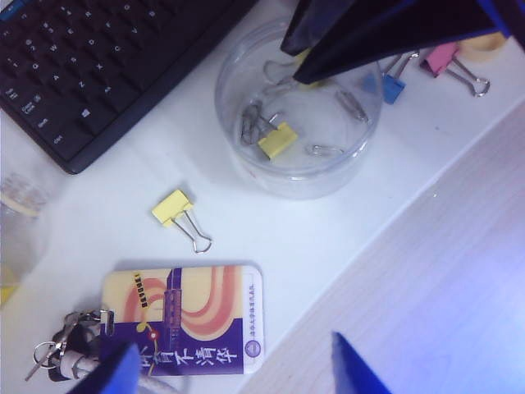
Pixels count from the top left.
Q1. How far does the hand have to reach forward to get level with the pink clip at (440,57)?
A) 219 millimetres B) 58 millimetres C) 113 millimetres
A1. A)

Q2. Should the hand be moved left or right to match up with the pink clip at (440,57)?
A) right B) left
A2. A)

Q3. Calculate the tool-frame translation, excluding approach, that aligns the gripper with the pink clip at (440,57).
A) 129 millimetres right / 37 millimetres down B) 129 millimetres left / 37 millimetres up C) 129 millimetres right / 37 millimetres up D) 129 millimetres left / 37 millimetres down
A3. C)

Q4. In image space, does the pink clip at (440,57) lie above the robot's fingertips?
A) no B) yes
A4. B)

